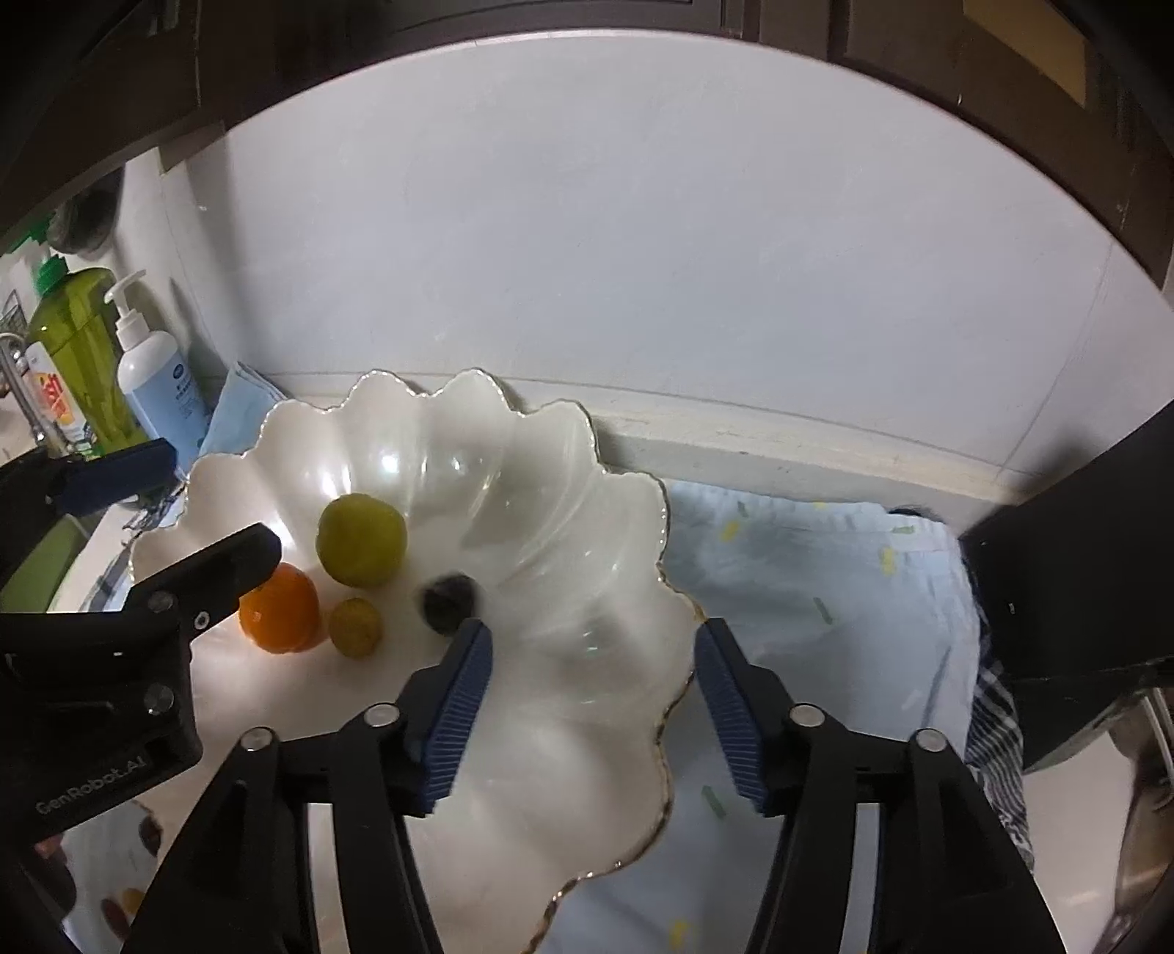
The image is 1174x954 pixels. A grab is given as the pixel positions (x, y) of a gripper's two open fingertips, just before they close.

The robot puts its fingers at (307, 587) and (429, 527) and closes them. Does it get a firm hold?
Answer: No

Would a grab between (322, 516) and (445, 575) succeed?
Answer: Yes

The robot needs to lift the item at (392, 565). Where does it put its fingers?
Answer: [[344, 625], [387, 499]]

